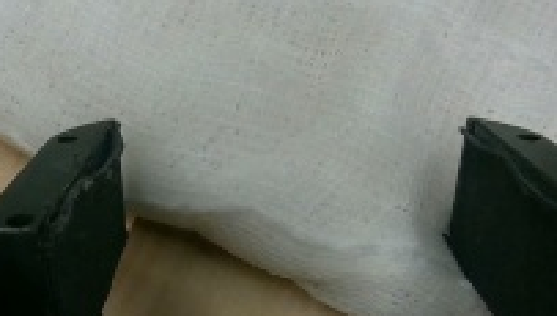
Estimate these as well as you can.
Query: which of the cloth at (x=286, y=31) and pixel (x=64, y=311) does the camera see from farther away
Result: The cloth at (x=286, y=31).
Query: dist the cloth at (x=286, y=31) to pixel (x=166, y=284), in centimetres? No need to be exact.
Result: About 5 centimetres.
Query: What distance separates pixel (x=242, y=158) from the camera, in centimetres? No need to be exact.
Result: About 10 centimetres.
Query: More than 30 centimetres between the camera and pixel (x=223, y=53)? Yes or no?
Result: No.
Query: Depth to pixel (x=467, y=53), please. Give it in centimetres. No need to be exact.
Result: About 11 centimetres.
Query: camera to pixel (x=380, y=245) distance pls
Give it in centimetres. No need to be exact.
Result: About 10 centimetres.
